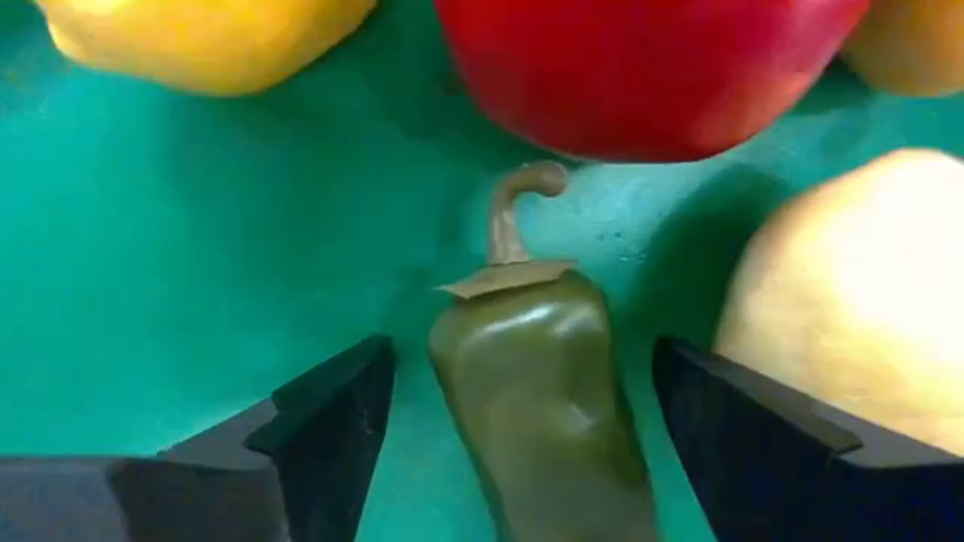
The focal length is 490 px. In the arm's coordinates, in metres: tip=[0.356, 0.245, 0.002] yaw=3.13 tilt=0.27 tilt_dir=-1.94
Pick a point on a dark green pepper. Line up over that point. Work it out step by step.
Dark green pepper: at (538, 395)
Where the gripper would land: (530, 360)
Error right in the picture ≈ -0.003 m
Error up in the picture ≈ 0.001 m
Picture right, in the arm's axes = (cos(yaw), sin(yaw)) = (cos(3.13), sin(3.13)) = (-1.000, 0.012)
Picture up, in the arm's axes = (-sin(yaw), cos(yaw)) = (-0.012, -1.000)
Move = error right × picture right + error up × picture up = -0.003 × (-1.000, 0.012) + 0.001 × (-0.012, -1.000) = (0.003, -0.001) m
Target = tip + move = (0.356, 0.245) + (0.003, -0.001) = (0.359, 0.244) m
Length of the move = √(0.003² + (-0.001)²) = 0.003 m
Lined up already (within 0.02 m)? 0.003 < 0.02, so yes
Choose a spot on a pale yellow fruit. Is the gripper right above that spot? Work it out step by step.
Pale yellow fruit: at (851, 301)
Where the gripper would land: (530, 360)
Error right in the picture ≈ 0.045 m
Error up in the picture ≈ 0.019 m
Picture right, in the arm's axes = (cos(yaw), sin(yaw)) = (cos(3.13), sin(3.13)) = (-1.000, 0.012)
Picture up, in the arm's axes = (-sin(yaw), cos(yaw)) = (-0.012, -1.000)
Move = error right × picture right + error up × picture up = 0.045 × (-1.000, 0.012) + 0.019 × (-0.012, -1.000) = (-0.045, -0.018) m
Target = tip + move = (0.356, 0.245) + (-0.045, -0.018) = (0.311, 0.227) m
Length of the move = √((-0.045)² + (-0.018)²) = 0.048 m
Lined up (within 0.02 m)? 0.048 ≥ 0.02, so no
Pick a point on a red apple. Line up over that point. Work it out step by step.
Red apple: at (648, 68)
Where the gripper would land: (530, 360)
Error right in the picture ≈ 0.007 m
Error up in the picture ≈ 0.050 m
Picture right, in the arm's axes = (cos(yaw), sin(yaw)) = (cos(3.13), sin(3.13)) = (-1.000, 0.012)
Picture up, in the arm's axes = (-sin(yaw), cos(yaw)) = (-0.012, -1.000)
Move = error right × picture right + error up × picture up = 0.007 × (-1.000, 0.012) + 0.050 × (-0.012, -1.000) = (-0.008, -0.050) m
Target = tip + move = (0.356, 0.245) + (-0.008, -0.050) = (0.348, 0.195) m
Length of the move = √((-0.008)² + (-0.050)²) = 0.051 m
Lined up already (within 0.02 m)? 0.051 ≥ 0.02, so no
